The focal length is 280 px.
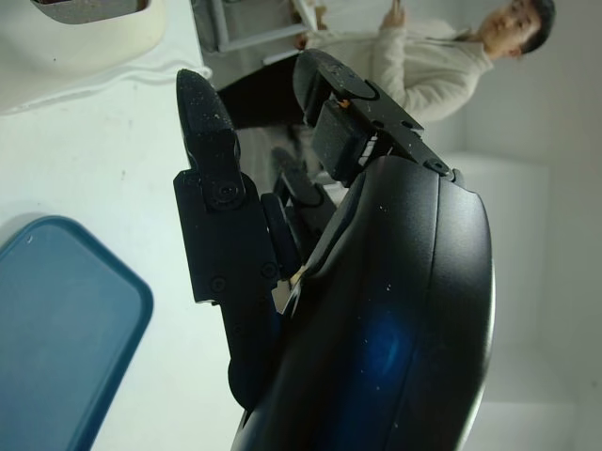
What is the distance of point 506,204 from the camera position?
2792 millimetres

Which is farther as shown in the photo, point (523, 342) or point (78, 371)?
point (523, 342)

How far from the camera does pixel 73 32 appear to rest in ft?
0.324

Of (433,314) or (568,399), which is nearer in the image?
(433,314)

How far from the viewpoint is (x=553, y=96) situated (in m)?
2.464

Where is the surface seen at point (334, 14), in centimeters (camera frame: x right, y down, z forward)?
(36.2, -171.2, 233.3)

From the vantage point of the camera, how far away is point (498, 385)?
2.786 meters

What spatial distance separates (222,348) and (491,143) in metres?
3.682

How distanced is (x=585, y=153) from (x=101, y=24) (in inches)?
133.80

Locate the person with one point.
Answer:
(442,61)

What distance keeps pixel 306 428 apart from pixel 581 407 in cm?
405.9

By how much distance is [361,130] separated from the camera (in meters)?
0.094

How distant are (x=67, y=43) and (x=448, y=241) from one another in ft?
0.460

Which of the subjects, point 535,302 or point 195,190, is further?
point 535,302

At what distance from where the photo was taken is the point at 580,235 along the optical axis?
2424mm

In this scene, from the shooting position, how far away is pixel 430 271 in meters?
0.061

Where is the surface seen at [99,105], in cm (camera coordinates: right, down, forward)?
(-21.0, -12.6, 30.7)

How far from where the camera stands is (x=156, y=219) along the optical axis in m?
0.378
